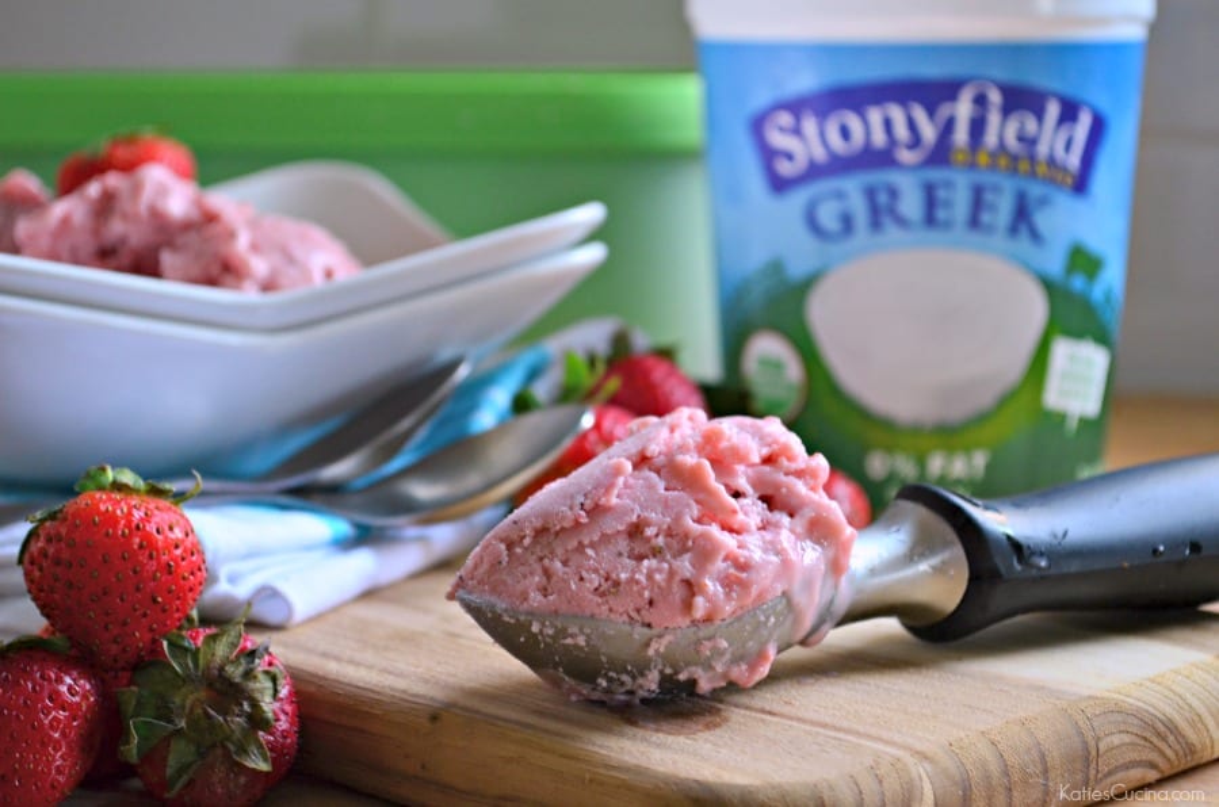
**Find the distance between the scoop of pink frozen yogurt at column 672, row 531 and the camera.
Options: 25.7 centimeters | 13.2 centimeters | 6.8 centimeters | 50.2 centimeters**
50.2 centimeters

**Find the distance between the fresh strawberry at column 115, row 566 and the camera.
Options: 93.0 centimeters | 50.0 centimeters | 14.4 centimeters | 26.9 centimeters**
50.0 centimeters

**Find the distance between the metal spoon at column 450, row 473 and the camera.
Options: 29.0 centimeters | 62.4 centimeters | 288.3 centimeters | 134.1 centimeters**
62.4 centimeters

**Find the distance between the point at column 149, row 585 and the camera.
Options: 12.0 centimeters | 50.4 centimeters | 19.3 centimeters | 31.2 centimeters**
50.4 centimeters

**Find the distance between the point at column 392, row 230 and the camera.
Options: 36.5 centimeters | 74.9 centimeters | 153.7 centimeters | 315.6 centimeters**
74.9 centimeters

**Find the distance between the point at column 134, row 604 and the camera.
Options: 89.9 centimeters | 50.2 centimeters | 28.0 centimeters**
50.2 centimeters

